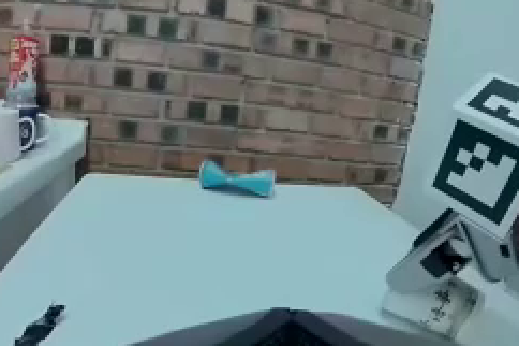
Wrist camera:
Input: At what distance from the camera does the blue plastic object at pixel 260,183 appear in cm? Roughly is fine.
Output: 58
